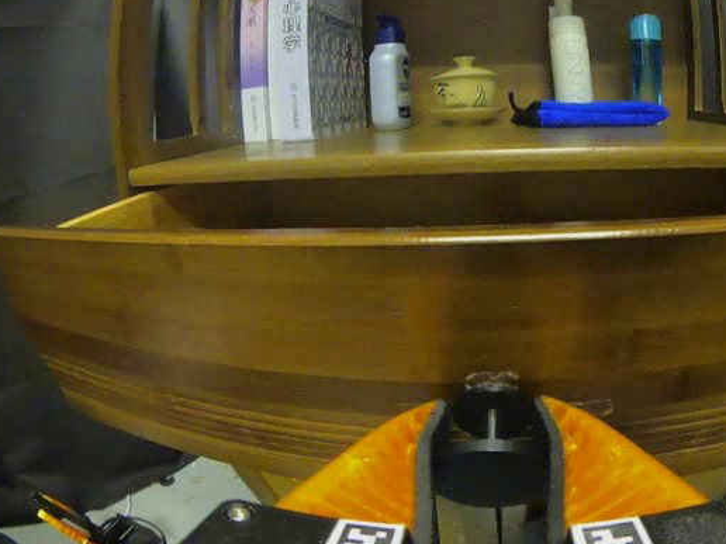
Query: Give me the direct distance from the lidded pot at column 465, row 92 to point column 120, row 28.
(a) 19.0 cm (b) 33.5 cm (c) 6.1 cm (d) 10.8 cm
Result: (b) 33.5 cm
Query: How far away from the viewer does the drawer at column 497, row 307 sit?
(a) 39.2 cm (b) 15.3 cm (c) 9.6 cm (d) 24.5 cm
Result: (b) 15.3 cm
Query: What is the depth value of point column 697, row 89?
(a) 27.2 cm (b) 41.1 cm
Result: (b) 41.1 cm
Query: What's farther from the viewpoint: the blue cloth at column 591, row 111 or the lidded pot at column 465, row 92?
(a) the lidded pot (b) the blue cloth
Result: (a) the lidded pot
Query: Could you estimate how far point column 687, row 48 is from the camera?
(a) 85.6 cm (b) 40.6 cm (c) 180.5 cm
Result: (b) 40.6 cm
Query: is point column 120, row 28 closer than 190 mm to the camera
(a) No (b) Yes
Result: (a) No
